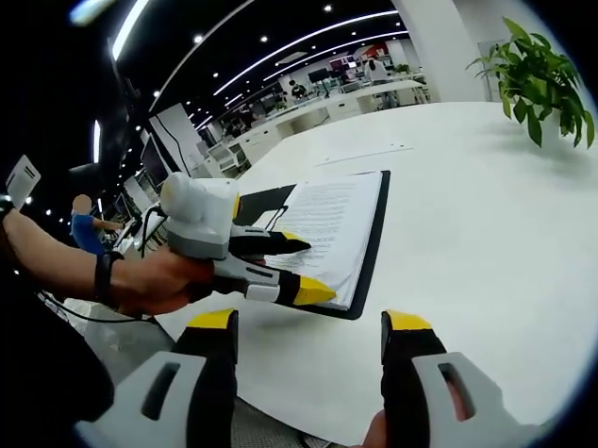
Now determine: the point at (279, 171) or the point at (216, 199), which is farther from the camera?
the point at (279, 171)
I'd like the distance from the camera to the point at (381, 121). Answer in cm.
70.6 centimetres
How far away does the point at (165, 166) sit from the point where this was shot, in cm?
52.5 centimetres
